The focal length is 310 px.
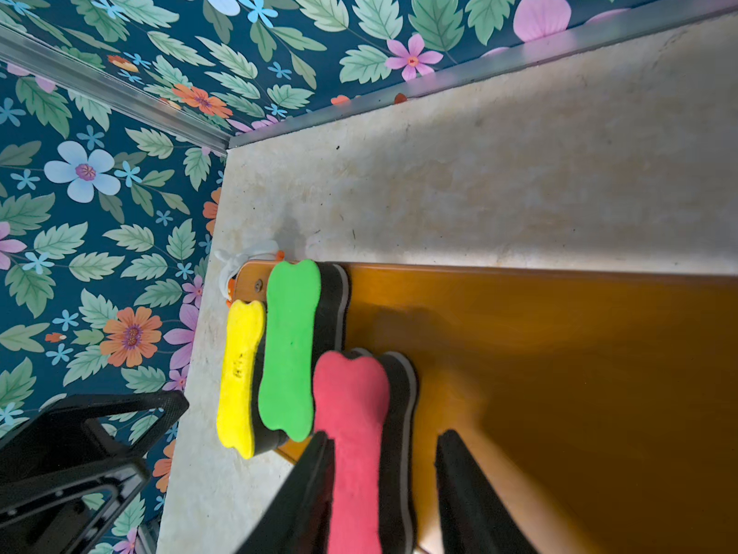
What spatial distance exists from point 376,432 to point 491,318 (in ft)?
0.17

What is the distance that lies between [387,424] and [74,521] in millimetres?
183

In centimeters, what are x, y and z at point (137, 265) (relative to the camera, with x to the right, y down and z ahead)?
(-43.8, -2.1, 59.4)

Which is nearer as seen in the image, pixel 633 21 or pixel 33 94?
pixel 633 21

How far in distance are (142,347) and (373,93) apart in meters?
0.61

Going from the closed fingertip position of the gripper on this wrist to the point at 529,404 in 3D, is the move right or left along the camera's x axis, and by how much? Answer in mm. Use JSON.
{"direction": "right", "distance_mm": 45}

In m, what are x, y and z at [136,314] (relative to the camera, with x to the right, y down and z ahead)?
(-0.445, 0.065, 0.603)

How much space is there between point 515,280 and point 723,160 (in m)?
0.18

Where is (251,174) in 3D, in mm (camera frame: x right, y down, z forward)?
(-199, -163, 527)

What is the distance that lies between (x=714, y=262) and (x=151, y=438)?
0.36 m

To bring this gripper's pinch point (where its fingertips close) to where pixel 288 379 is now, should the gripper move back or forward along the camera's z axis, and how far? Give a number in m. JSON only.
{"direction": "forward", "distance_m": 0.039}

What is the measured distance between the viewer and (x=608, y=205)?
204 mm

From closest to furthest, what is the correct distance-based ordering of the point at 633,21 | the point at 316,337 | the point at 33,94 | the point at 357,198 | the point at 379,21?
the point at 316,337 → the point at 633,21 → the point at 379,21 → the point at 357,198 → the point at 33,94

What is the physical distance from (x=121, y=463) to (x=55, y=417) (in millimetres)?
58

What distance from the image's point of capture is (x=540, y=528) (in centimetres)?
8.7

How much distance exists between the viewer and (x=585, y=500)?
0.268ft

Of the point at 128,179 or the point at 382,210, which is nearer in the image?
the point at 382,210

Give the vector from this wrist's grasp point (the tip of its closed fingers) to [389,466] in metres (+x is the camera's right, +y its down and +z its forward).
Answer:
(0.005, 0.012, 0.010)

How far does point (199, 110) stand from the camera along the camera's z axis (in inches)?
21.73

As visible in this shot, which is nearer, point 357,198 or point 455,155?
point 455,155

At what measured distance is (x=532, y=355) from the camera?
0.09 m

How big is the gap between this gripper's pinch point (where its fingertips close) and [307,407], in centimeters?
4.0

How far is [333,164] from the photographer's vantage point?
0.39 meters

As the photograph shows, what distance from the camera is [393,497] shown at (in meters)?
0.11

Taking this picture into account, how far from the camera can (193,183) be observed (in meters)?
0.65

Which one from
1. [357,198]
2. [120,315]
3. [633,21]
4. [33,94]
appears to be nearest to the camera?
[633,21]

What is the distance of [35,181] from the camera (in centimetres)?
48.5
